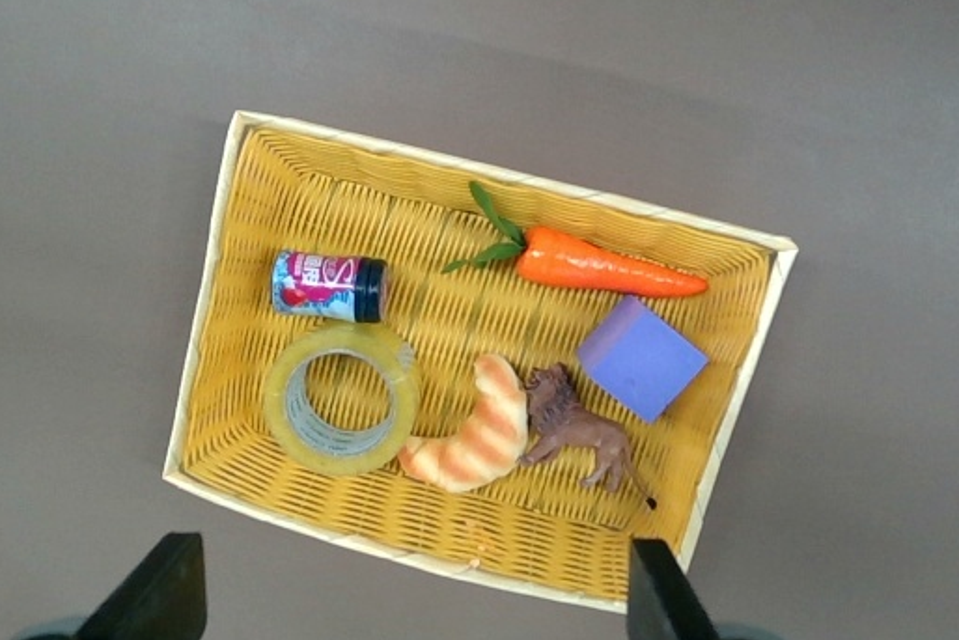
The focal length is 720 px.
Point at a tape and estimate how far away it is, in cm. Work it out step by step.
Location: (327, 448)
Edges: (265, 399), (418, 399)
Apparent size = 418 − 265 = 153 px
Physical size ≈ 11.1 cm
Depth = focal length × physical size / apparent size = 720 × 11.1 / 153 = 52.2 cm
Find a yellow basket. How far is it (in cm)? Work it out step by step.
Location: (310, 187)
Edges: (198, 306), (730, 433)
Apparent size = √((730 − 198)² + (433 − 306)²) = 547 px
Physical size ≈ 38.3 cm
Depth = focal length × physical size / apparent size = 720 × 38.3 / 547 = 50.4 cm
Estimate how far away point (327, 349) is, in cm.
51.5
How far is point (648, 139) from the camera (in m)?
0.536
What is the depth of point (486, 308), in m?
0.559
